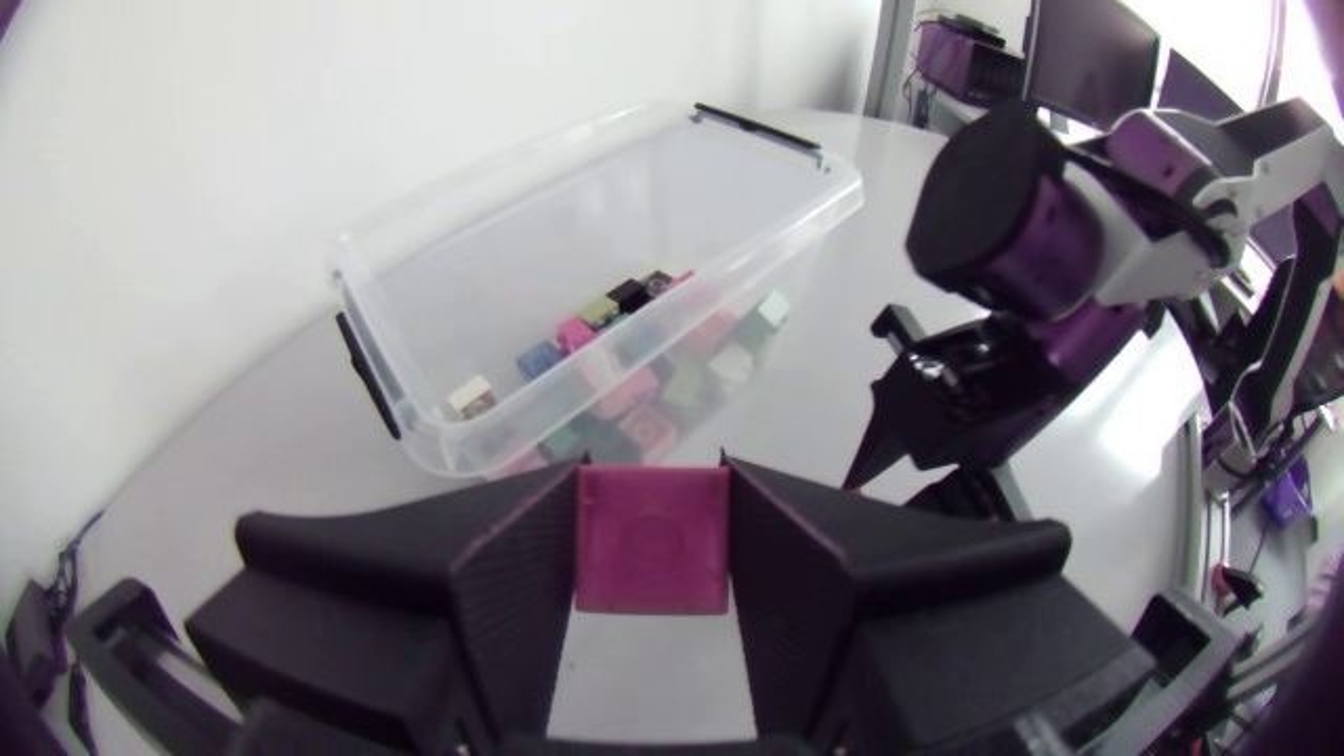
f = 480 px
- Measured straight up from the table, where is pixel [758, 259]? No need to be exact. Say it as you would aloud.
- seventeen centimetres
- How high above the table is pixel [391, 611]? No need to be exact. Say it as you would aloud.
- twenty-five centimetres
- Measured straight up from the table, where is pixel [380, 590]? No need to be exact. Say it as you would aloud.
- twenty-five centimetres
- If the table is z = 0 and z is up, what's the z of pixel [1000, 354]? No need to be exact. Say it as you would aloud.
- seventeen centimetres
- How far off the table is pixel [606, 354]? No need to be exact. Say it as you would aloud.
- seventeen centimetres
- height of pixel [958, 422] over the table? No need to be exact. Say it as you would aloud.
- seventeen centimetres
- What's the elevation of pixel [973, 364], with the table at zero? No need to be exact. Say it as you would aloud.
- seventeen centimetres
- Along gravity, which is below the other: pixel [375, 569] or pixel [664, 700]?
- pixel [664, 700]
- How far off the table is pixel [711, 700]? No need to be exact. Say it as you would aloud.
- zero centimetres
